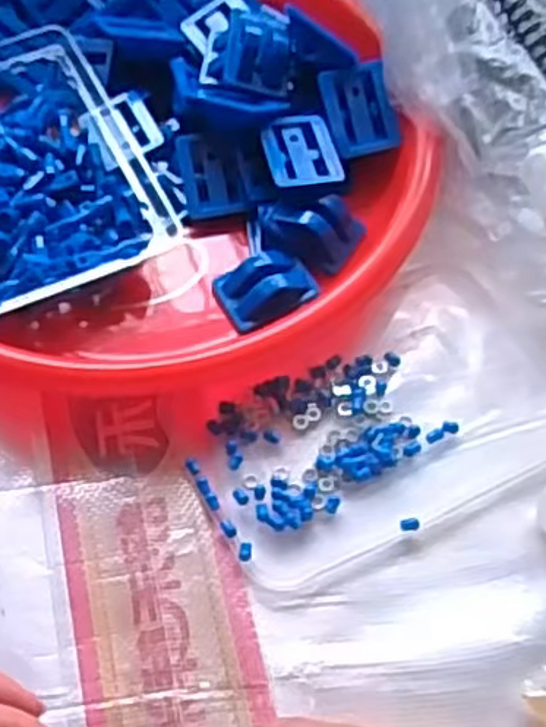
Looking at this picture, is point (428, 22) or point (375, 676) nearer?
point (375, 676)

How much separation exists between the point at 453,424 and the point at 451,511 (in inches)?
1.58

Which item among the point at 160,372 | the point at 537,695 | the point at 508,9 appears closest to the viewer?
the point at 537,695

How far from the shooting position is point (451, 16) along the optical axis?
43.9 cm

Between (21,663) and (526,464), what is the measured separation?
9.23 inches

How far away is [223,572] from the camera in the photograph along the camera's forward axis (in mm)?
375

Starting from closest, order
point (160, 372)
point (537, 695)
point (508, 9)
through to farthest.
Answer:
point (537, 695) < point (160, 372) < point (508, 9)

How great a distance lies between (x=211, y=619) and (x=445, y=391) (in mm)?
152

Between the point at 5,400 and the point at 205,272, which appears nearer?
the point at 5,400

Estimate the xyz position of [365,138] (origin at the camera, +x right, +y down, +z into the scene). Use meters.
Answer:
(0.044, -0.112, 0.480)

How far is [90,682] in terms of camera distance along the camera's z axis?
347 mm

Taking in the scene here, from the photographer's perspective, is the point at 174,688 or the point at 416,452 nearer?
the point at 174,688

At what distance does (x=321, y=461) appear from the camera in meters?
0.401

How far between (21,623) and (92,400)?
0.112 metres

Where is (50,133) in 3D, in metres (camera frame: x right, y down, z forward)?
(-0.120, -0.121, 0.488)

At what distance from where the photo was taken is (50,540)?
381 millimetres

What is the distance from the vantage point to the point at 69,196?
18.37 inches

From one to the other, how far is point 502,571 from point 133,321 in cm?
21.9

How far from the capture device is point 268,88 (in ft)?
1.566

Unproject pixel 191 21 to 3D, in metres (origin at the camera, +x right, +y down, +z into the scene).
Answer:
(-0.047, -0.186, 0.520)

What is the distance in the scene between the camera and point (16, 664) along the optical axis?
0.350 m

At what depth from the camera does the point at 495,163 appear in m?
0.455

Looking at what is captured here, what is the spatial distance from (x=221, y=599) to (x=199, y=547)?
0.025 metres
